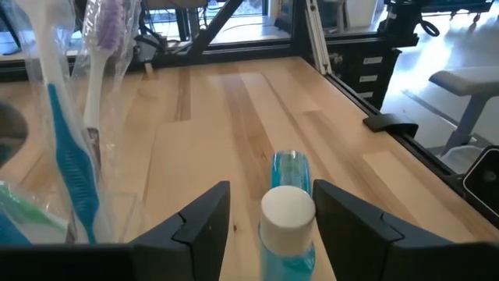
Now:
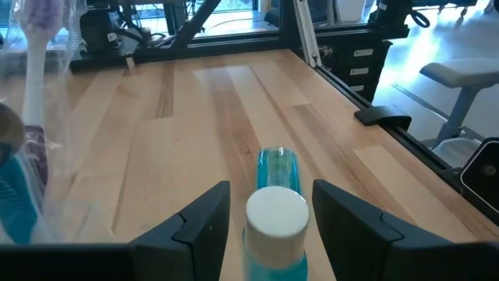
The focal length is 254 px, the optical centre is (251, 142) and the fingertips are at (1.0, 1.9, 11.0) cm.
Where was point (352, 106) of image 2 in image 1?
[360, 113]
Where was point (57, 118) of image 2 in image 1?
[109, 120]
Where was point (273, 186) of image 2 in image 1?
[284, 186]
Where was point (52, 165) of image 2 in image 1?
[104, 161]
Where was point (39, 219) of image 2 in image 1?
[100, 205]
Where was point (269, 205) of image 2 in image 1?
[281, 202]
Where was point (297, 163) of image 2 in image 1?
[308, 166]
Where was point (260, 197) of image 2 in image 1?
[273, 195]
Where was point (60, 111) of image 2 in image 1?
[112, 114]
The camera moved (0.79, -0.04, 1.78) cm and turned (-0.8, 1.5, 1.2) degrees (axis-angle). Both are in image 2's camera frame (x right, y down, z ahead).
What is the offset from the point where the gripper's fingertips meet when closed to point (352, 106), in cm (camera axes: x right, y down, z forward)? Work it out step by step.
Match in image 1: (360, 113)
Lens distortion: small
With the camera's turn undone = (360, 113) rotated by (0.8, -1.5, -1.2) degrees = (352, 108)
Shift in y = 108 - 106 = 2 px, too small to triangulate
Depth by eye ~ 32.8 cm
Right of the camera = (x - centre x) * depth / focal length = (352 - 251) * 32.8 / 254 = 13.0 cm
Down from the camera = (y - centre y) * depth / focal length = (106 - 142) * 32.8 / 254 = -4.6 cm
Offset = (right, down, depth) - fingertips = (13.0, -4.6, 32.8) - (1.0, 1.9, 11.0) = (12.0, -6.5, 21.8) cm
Would closing now pinch that exact spot? no
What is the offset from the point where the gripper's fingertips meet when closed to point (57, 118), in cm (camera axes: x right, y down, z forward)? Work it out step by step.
Match in image 1: (109, 120)
Lens distortion: small
With the camera's turn undone = (109, 120) rotated by (0.8, -1.5, -1.2) degrees = (99, 119)
Shift in x = 99 - 57 = 42 px
Pixels from centre = 99 - 251 = -152 px
Depth = (focal length * move right - pixels from centre * move ahead) / shift = (254 * 0.79 - (-152) * 1.78) / 42 = (200.66 - (-270.56)) / 42 = 471.22 / 42 = 11.2 cm
Right of the camera ~ -8.7 cm
Down from the camera ~ -1.1 cm
Offset = (right, down, depth) - fingertips = (-8.7, -1.1, 11.2) - (1.0, 1.9, 11.0) = (-9.7, -3.0, 0.2) cm
Would closing now pinch that exact spot? no
